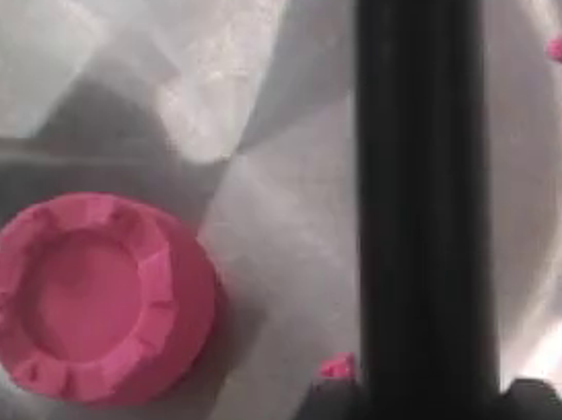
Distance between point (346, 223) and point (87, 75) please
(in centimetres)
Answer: Just about 10.8cm.
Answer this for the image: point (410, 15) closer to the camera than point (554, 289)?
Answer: Yep
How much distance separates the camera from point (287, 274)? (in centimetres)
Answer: 32.9cm or so.
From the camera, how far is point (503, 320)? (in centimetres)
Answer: 30.7cm.
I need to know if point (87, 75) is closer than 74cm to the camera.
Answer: Yep
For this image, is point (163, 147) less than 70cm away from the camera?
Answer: Yep
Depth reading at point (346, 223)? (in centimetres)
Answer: The depth is 32.9cm.
